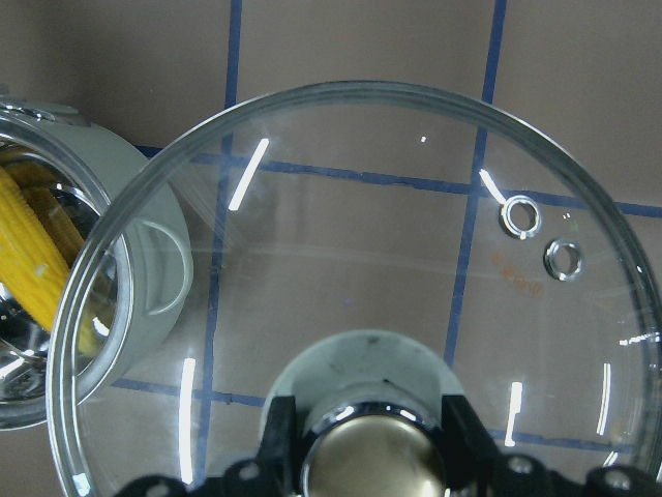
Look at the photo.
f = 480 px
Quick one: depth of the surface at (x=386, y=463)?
Its depth is about 0.127 metres.
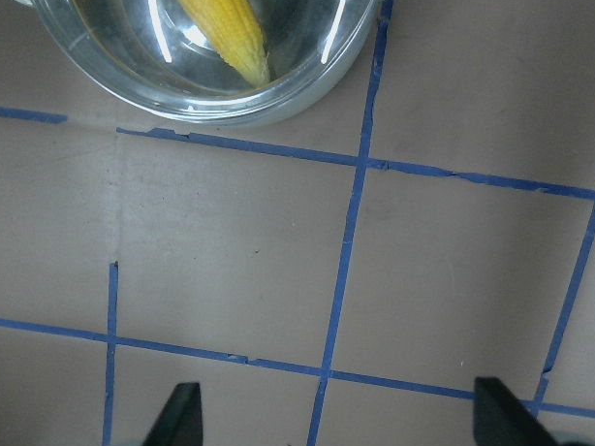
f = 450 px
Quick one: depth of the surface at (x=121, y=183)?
Its depth is about 0.463 metres.
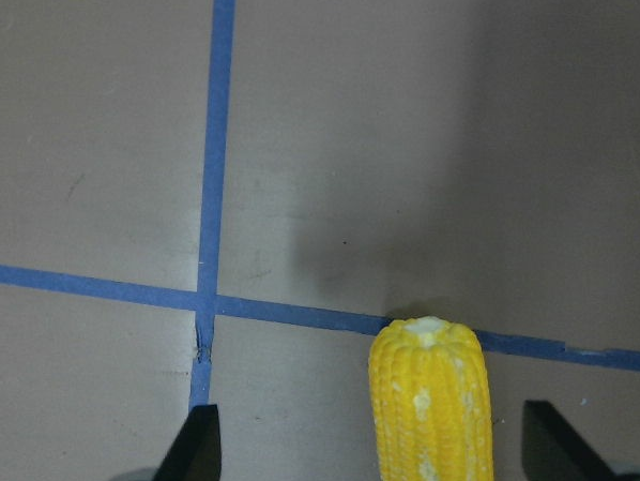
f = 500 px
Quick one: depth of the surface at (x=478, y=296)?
Its depth is about 0.232 metres.
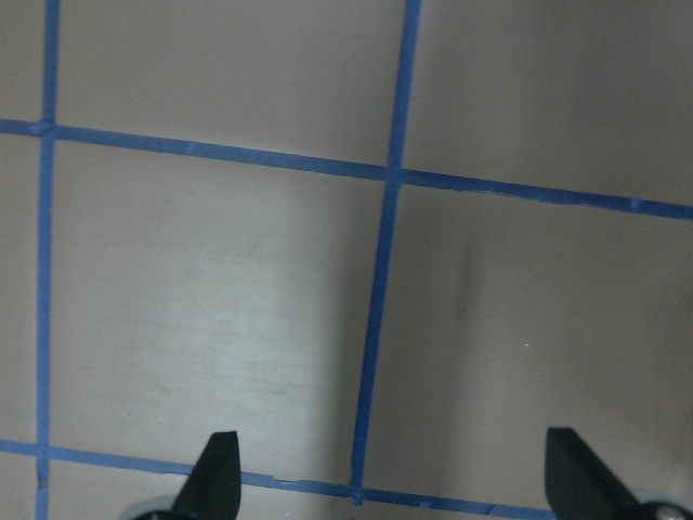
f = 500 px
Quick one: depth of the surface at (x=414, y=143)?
Its depth is about 0.336 metres.
